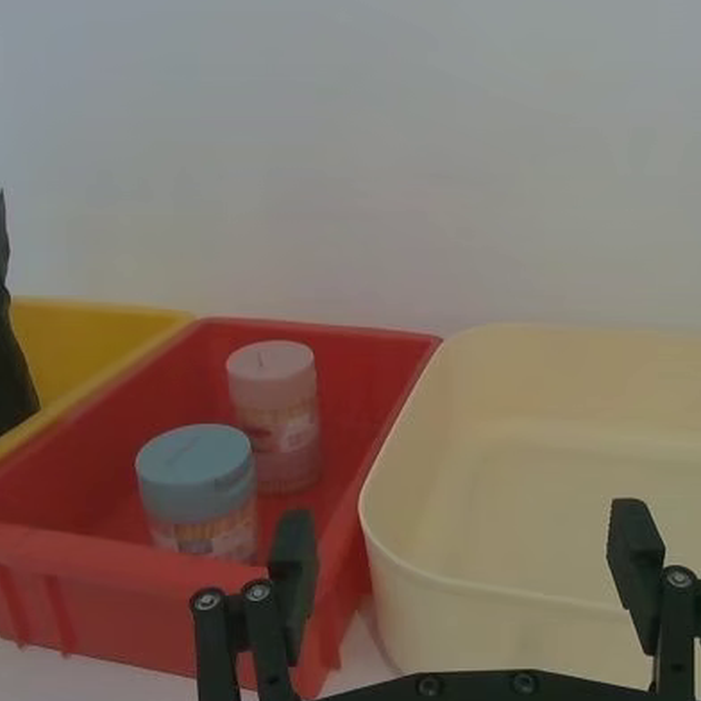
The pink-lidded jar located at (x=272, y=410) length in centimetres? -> around 8.9 cm
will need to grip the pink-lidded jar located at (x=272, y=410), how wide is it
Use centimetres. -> Around 4.5 cm across.
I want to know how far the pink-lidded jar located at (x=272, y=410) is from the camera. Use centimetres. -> 38.6 cm.
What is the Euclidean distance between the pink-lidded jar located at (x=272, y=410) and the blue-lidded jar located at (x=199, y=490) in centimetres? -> The distance is about 9.5 cm.
